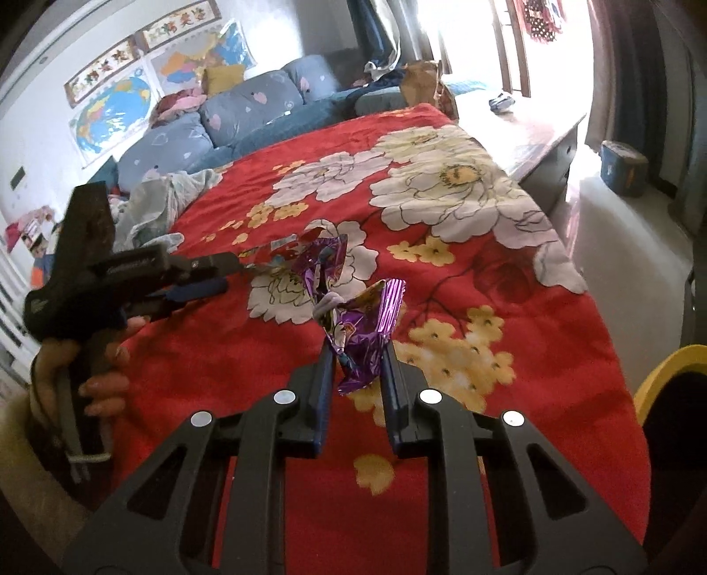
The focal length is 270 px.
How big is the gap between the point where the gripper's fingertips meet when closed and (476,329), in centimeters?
6.7

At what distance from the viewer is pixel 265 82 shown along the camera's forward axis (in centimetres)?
200.2

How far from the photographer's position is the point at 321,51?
2236 millimetres

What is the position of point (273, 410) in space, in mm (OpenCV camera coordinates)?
(-23, 37, 71)

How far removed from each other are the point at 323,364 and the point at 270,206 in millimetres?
269

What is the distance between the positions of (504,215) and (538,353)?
109 mm

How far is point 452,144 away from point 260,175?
1.027ft

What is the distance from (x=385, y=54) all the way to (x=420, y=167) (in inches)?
98.53

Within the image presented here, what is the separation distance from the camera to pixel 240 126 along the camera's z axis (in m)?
2.003

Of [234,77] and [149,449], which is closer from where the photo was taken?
[149,449]

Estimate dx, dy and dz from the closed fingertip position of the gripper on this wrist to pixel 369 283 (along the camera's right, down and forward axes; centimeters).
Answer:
(1.0, -3.5, 5.2)

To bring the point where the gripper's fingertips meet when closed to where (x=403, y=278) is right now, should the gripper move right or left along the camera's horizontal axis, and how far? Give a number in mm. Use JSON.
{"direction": "right", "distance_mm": 31}

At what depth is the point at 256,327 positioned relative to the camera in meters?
0.182

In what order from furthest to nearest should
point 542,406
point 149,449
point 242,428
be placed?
point 149,449, point 542,406, point 242,428

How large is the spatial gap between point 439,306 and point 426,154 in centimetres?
22.4

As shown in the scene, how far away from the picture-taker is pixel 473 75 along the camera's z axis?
1.721 m

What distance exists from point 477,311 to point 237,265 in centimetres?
17.5

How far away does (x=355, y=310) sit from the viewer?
0.120 metres

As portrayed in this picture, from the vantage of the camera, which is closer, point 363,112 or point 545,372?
point 545,372

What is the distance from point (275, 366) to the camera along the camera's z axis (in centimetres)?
15.7

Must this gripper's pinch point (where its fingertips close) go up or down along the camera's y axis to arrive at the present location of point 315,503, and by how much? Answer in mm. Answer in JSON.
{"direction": "down", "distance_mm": 65}

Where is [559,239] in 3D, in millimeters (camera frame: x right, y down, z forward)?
(145, -30, 150)

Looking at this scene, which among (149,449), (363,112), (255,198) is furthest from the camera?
(363,112)

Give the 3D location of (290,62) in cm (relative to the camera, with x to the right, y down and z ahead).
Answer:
(-67.0, -232.5, 213.9)

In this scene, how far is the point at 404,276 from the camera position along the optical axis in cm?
17.5

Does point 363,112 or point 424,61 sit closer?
point 424,61

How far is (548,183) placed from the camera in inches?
27.69
